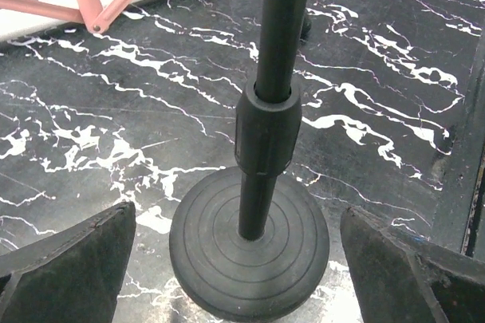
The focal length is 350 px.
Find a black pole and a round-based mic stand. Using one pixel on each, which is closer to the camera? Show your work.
Black pole: at (269, 107), depth ~ 11.2 cm
Round-based mic stand: at (250, 232), depth ~ 21.1 cm
Compare the depths: 11.2 < 21.1
Closer: black pole
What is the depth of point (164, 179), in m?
0.266
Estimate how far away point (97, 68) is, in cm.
32.3
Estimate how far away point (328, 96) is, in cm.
31.7
